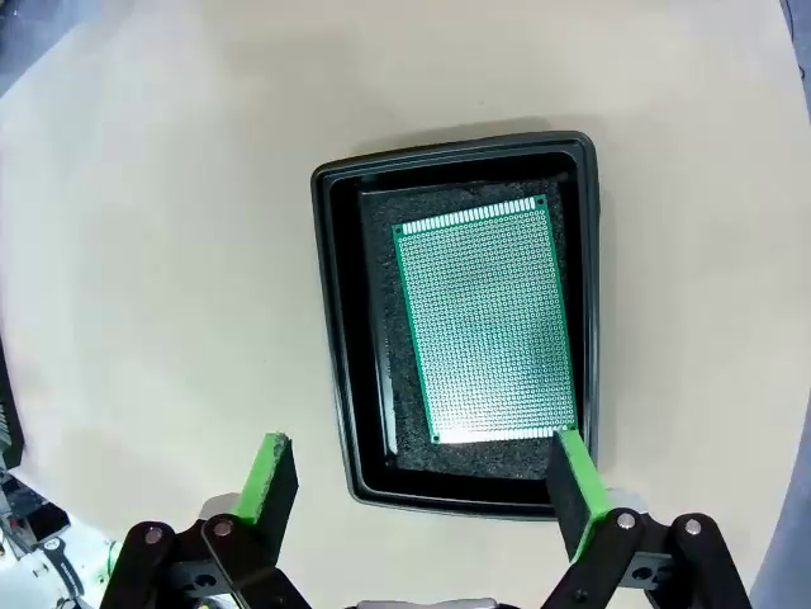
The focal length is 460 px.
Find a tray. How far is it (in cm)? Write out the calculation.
Pixel: (332, 319)
Edge pixels: (330, 340), (598, 322)
Apparent size = √((598 − 330)² + (340 − 322)²) = 269 px
Actual size ≈ 13.3 cm
Depth = focal length × actual size ÷ apparent size = 460 × 13.3 ÷ 269 = 22.7 cm
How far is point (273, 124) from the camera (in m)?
0.260
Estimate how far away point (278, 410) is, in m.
0.296
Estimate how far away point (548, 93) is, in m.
0.204
